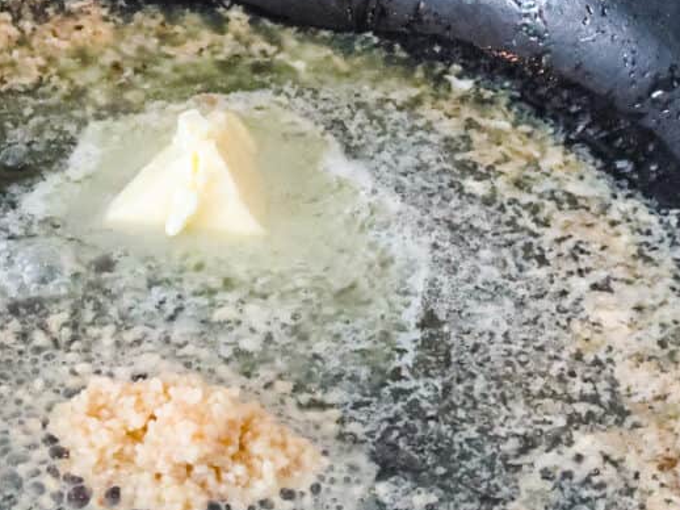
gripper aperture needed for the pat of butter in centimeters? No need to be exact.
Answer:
3 cm
